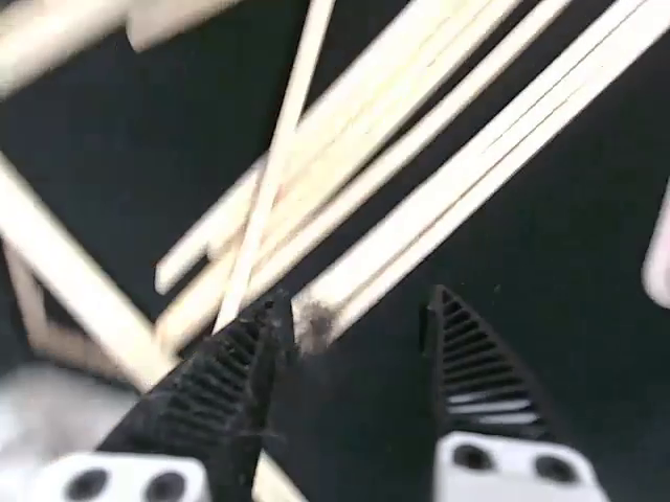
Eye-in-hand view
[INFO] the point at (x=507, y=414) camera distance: 0.085 m
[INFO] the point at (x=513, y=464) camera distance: 0.073 m
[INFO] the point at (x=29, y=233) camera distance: 0.143 m
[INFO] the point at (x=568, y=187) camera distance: 0.161 m
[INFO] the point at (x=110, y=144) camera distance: 0.141 m
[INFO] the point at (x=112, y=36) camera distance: 0.132 m
